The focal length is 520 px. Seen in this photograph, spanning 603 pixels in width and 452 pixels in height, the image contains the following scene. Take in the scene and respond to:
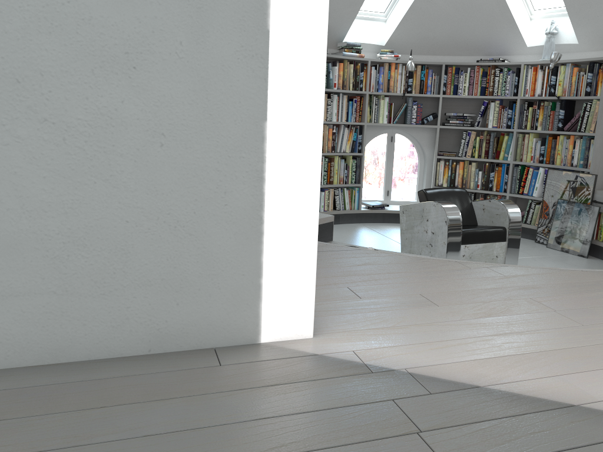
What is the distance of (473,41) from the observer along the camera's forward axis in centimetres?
639

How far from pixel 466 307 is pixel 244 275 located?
87 cm

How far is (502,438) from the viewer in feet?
3.60

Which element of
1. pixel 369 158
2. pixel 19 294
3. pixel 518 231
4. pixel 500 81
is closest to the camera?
pixel 19 294

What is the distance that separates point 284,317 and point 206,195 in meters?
0.43

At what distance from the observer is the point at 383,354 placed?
4.82 ft

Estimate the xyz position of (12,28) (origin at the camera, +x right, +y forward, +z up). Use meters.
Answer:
(-0.65, 1.17, 0.41)

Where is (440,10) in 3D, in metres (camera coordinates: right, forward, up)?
(1.61, 6.02, 2.31)

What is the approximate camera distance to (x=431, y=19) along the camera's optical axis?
20.2 feet

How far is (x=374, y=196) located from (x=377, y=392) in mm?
32648

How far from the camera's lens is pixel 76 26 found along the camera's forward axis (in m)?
1.21

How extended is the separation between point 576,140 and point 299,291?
5.25 meters

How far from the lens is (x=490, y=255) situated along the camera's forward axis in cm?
458

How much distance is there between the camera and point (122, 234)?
4.37 ft

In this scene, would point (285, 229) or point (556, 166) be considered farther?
point (556, 166)

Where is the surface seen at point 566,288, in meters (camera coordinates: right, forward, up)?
(1.08, 2.13, -0.32)

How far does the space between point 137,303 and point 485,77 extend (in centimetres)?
591

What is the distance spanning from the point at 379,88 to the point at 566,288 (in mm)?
4726

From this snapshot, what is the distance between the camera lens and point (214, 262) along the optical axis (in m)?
1.42

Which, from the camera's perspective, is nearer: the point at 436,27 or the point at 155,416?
the point at 155,416

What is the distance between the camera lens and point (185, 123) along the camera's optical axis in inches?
52.4

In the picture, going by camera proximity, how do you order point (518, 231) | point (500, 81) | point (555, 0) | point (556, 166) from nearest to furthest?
point (518, 231), point (556, 166), point (500, 81), point (555, 0)

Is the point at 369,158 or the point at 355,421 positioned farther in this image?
the point at 369,158
